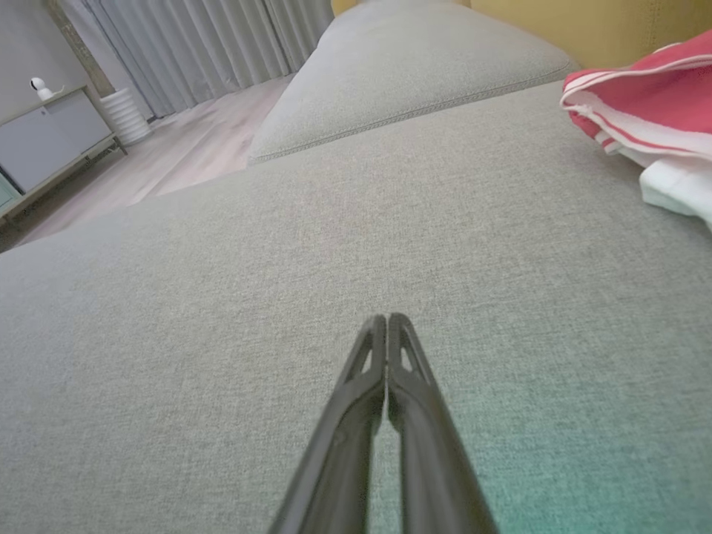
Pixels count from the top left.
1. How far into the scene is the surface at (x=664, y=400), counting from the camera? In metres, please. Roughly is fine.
0.11m.
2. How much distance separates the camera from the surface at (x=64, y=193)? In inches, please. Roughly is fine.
97in.
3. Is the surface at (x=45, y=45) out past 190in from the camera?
Nope.
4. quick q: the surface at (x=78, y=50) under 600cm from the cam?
Yep.
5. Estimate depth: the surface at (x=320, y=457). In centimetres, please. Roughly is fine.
6cm.
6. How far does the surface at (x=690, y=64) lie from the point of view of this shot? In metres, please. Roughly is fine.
0.17m.
